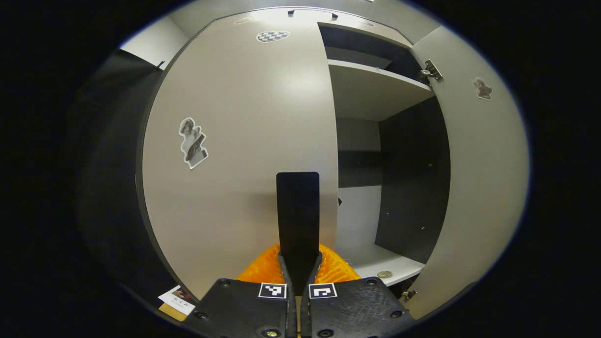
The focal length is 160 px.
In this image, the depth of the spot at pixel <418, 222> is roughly 271 mm.
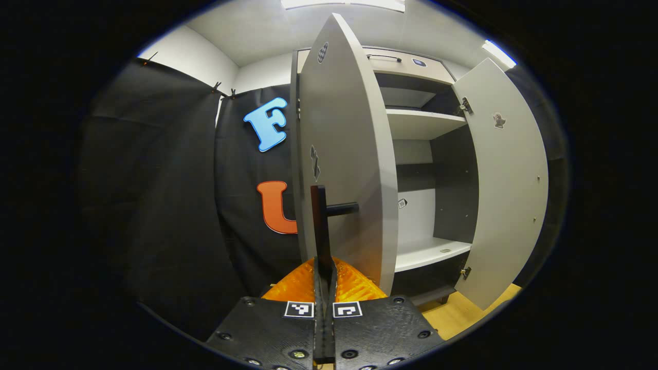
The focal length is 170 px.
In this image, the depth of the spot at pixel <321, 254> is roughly 121 mm.
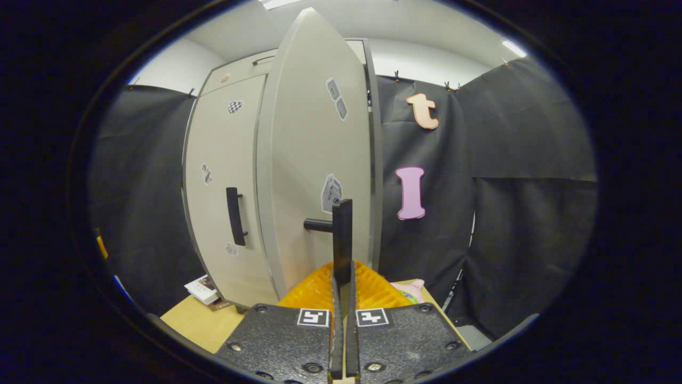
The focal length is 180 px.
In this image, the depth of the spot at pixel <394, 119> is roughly 857 mm.
